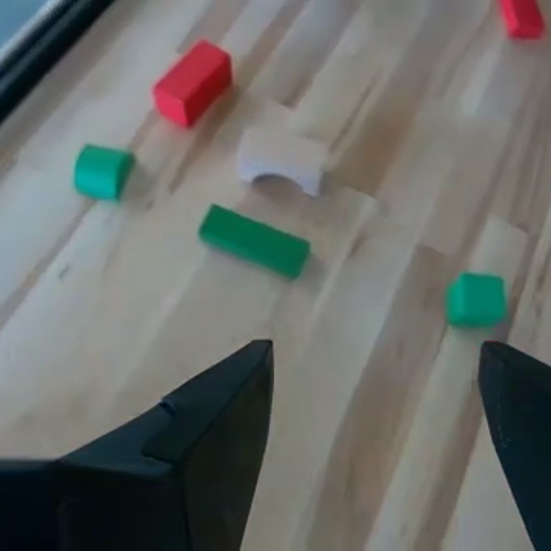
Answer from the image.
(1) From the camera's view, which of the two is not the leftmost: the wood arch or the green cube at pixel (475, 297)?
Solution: The green cube
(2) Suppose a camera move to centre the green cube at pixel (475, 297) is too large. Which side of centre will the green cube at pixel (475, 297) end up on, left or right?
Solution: Left
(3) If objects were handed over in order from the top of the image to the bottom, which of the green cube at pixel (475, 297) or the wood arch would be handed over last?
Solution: The green cube
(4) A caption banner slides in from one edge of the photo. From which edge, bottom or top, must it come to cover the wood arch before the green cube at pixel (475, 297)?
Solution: Top
